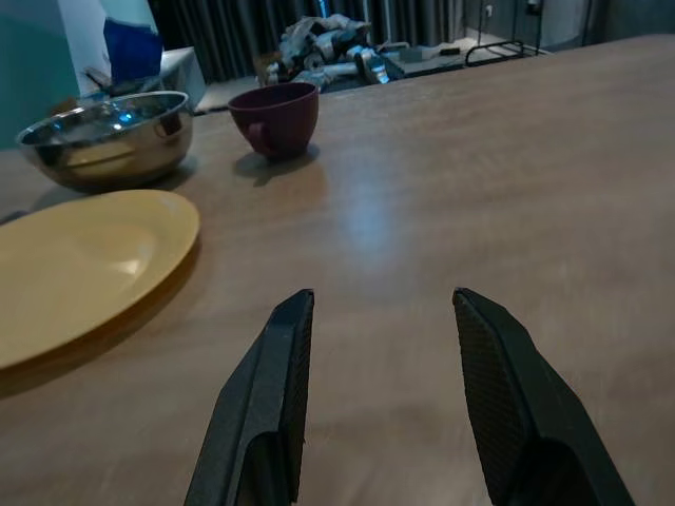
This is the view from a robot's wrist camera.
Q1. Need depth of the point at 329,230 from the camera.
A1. 32.0cm

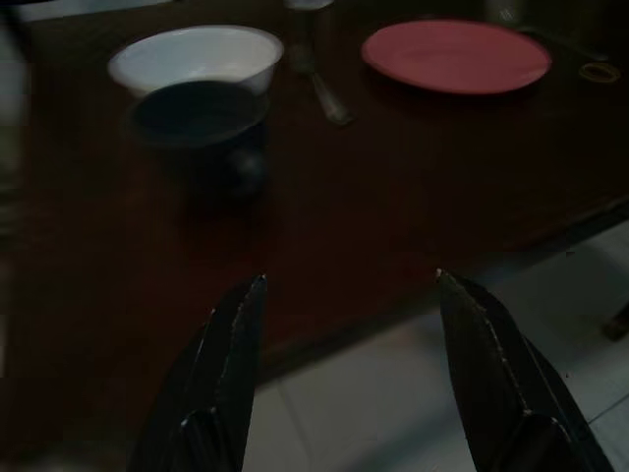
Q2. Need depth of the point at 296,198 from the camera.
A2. 32.3cm

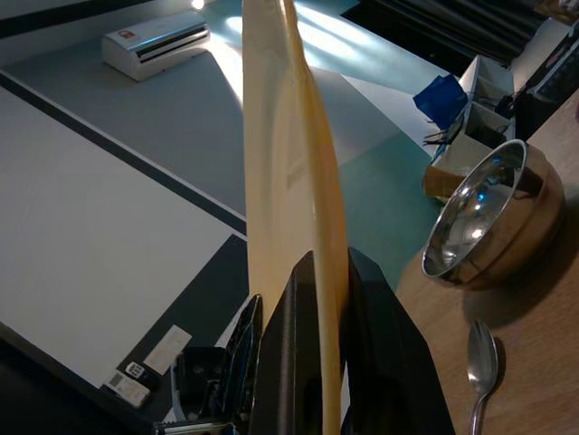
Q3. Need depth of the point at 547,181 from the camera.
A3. 31.7cm

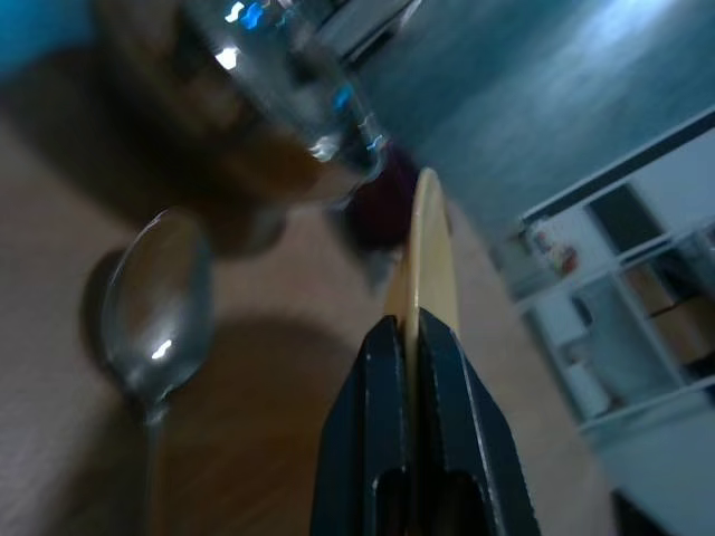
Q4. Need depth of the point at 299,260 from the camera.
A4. 28.3cm

